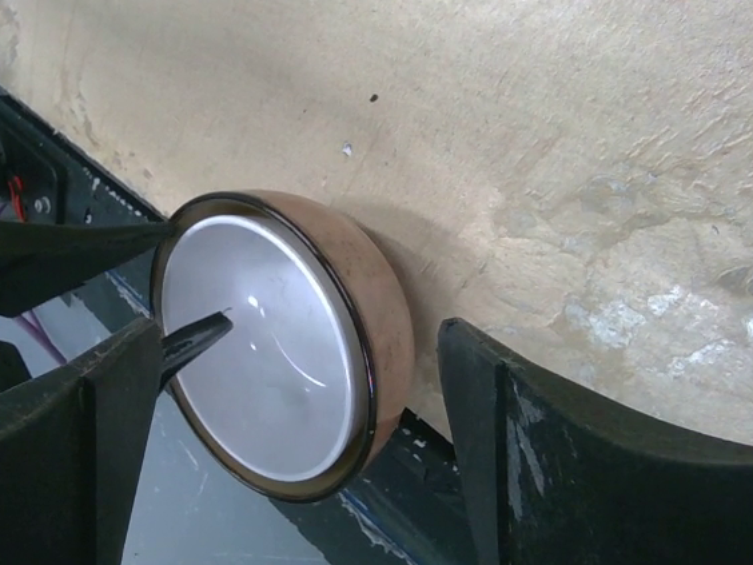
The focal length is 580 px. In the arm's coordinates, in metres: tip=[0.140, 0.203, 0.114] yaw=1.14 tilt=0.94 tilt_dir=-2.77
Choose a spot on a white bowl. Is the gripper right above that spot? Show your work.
White bowl: pixel (269, 392)
Spot straight below the gripper: (493, 250)
Offset right in the image ≈ -0.067 m
Offset up in the image ≈ -0.064 m
Image right, in the arm's axes = (cos(yaw), sin(yaw)) = (cos(1.14), sin(1.14)) = (0.418, 0.909)
Image up, in the arm's axes = (-sin(yaw), cos(yaw)) = (-0.909, 0.418)
Move = offset right · image right + offset up · image up = -0.067 · (0.418, 0.909) + (-0.064) · (-0.909, 0.418) = (0.030, -0.088) m
New position = tip + move = (0.140, 0.203) + (0.030, -0.088) = (0.170, 0.115) m
Length of the move = √(0.030² + (-0.088)²) = 0.093 m
Lined up (within 0.02 m)? 0.093 ≥ 0.02, so no
